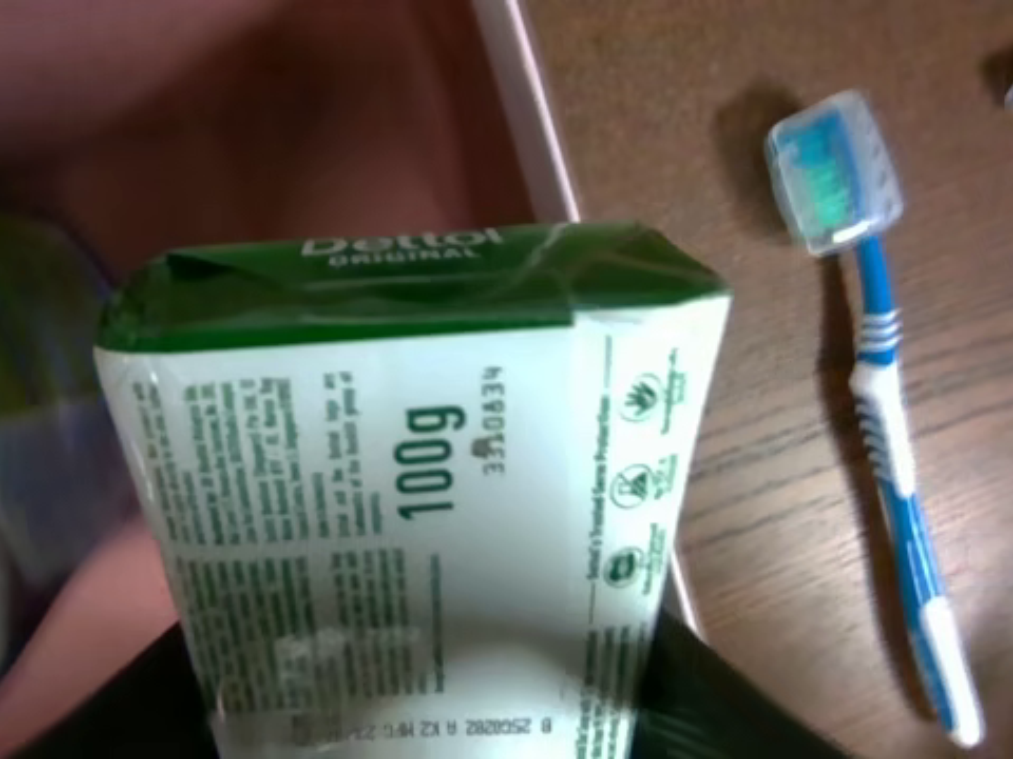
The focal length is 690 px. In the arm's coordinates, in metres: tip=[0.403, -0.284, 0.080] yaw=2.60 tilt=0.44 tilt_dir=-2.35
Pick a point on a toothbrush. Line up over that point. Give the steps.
Toothbrush: at (836, 186)
Going straight down, the gripper lands at: (427, 623)
Error right in the image ≈ 0.115 m
Error up in the image ≈ 0.083 m
Image right, in the arm's axes = (cos(yaw), sin(yaw)) = (cos(2.60), sin(2.60)) = (-0.857, 0.516)
Image up, in the arm's axes = (-sin(yaw), cos(yaw)) = (-0.516, -0.857)
Move = error right · image right + error up · image up = 0.115 · (-0.857, 0.516) + 0.083 · (-0.516, -0.857) = (-0.141, -0.012) m
Target = tip + move = (0.403, -0.284) + (-0.141, -0.012) = (0.262, -0.296) m
Length of the move = √((-0.141)² + (-0.012)²) = 0.142 m
Lined up to begin with (within 0.02 m)? 0.142 ≥ 0.02, so no
